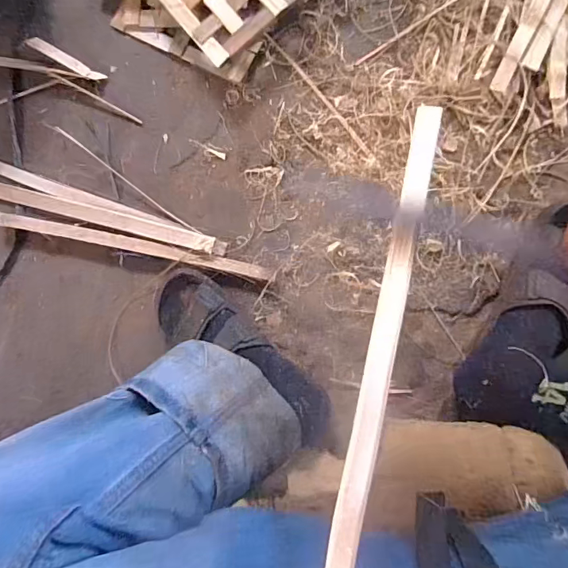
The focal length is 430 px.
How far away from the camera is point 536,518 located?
37.2 centimetres

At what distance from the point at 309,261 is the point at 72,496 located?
0.382 metres

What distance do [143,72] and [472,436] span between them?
2.061 ft

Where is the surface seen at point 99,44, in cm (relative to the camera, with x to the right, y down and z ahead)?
(-27.4, -35.7, 56.7)

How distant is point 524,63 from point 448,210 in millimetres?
198

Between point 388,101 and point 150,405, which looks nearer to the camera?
point 150,405

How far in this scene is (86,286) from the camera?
2.019 ft

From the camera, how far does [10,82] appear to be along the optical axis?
0.603 m

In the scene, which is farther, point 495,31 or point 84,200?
point 84,200

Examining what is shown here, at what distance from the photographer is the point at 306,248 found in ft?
1.941

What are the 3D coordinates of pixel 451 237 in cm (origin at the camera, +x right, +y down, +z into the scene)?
(21.7, -6.9, 57.1)

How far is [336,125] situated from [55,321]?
0.502 meters

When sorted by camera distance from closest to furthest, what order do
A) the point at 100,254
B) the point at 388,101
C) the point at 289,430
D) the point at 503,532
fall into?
the point at 503,532
the point at 289,430
the point at 388,101
the point at 100,254

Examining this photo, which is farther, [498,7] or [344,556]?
[498,7]

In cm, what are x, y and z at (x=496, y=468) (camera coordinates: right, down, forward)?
(21.4, 18.0, 48.8)

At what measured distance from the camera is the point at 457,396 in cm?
58.6

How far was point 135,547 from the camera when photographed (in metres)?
0.324

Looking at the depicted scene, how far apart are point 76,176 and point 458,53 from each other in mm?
557

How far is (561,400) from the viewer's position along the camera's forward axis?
0.457m

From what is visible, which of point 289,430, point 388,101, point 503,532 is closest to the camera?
point 503,532

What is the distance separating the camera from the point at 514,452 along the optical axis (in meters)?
0.490

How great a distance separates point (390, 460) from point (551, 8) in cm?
56.8

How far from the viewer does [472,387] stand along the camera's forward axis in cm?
57.5
